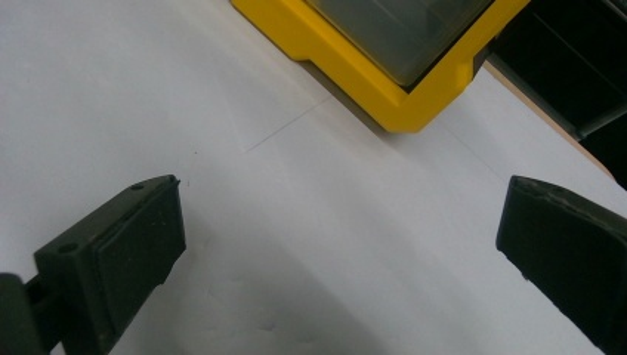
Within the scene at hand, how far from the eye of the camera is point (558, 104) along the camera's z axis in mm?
1341

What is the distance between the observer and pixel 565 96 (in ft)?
4.310

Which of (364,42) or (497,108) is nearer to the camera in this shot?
(364,42)

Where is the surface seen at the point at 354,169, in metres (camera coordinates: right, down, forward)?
(0.020, -0.004, 0.158)

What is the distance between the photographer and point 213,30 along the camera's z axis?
0.548 feet

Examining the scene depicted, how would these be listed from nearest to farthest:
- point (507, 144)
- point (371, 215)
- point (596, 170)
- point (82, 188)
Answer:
point (82, 188) → point (371, 215) → point (507, 144) → point (596, 170)

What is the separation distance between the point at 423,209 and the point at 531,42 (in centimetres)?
149.6

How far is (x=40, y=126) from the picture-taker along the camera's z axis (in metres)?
0.104

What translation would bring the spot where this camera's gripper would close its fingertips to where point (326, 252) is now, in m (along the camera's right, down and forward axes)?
(-0.004, 0.023, 0.014)

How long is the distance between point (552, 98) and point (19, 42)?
168.3cm

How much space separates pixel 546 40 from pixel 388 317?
5.102ft

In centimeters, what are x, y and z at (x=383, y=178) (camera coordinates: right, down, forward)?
(3.6, 0.1, 16.5)

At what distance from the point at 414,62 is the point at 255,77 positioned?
0.260 feet

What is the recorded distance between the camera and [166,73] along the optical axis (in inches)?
5.44

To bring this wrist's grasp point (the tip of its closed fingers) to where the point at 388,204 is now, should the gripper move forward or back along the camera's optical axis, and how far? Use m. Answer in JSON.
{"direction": "forward", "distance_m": 0.044}

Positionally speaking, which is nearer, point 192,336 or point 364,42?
point 192,336

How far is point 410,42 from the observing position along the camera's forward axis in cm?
15.2

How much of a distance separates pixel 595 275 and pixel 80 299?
0.321 ft

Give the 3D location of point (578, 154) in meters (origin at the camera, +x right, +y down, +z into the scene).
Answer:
(0.259, -0.022, 0.310)

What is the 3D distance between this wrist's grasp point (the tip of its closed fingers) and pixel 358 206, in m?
0.037

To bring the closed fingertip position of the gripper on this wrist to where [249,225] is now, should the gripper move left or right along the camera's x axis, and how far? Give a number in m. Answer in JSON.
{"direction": "left", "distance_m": 0.032}

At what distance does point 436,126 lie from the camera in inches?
8.53

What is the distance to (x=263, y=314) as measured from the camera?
0.104 m

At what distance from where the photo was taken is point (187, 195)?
0.373 feet

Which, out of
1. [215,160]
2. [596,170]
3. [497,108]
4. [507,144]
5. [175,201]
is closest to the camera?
[175,201]

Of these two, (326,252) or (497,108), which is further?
(497,108)

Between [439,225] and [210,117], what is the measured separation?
12.3 cm
